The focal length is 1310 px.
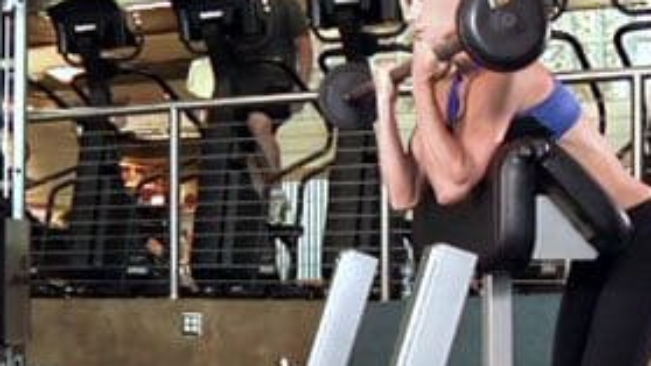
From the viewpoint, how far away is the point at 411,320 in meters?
2.12

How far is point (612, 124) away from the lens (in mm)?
6793

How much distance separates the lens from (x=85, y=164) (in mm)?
6719

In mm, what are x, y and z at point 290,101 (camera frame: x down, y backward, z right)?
(-351, -5687, -149)

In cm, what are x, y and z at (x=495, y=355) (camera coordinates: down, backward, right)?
(30, -225, 30)

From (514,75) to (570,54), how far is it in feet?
17.5

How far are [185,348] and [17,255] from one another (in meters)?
0.86

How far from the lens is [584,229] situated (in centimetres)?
221

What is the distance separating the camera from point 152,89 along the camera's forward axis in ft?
52.6

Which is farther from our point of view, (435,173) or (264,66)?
(264,66)

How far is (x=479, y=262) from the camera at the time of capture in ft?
7.16

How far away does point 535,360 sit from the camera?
198 inches

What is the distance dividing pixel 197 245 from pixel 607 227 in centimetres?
423

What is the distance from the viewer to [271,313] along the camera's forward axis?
18.8 feet

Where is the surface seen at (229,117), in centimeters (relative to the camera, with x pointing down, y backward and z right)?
(-31, -634, -46)

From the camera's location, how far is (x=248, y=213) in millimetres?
6211

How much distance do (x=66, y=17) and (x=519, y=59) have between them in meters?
4.82

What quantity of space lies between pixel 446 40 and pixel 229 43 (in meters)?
4.11

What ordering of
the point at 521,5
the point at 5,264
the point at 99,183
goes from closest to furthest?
the point at 521,5 < the point at 5,264 < the point at 99,183

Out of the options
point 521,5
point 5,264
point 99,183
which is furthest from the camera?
point 99,183

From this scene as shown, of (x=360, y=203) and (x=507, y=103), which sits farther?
(x=360, y=203)

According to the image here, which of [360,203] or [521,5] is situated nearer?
[521,5]

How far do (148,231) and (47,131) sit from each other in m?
6.88
